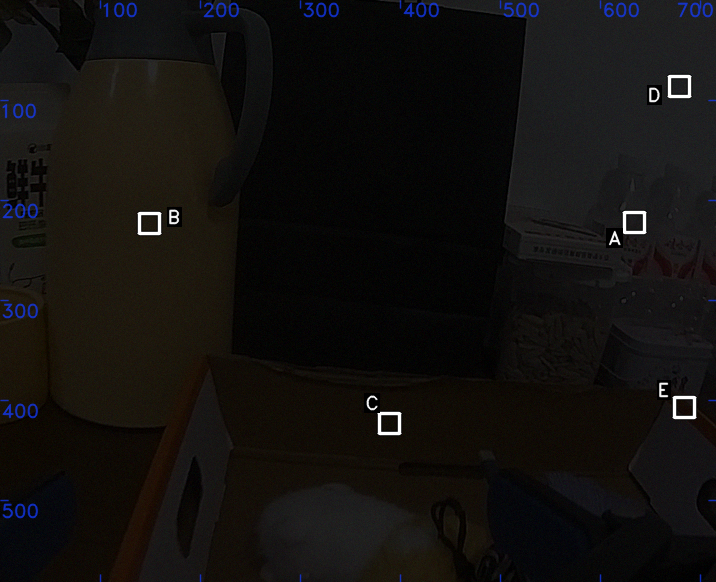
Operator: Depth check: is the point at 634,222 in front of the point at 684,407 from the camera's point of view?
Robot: nope
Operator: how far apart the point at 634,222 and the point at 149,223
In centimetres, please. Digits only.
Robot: 49.8
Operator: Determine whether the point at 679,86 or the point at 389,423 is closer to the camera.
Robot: point at 389,423
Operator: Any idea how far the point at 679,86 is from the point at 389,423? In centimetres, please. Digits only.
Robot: 51.6
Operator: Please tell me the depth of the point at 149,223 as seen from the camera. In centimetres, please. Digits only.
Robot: 39.0
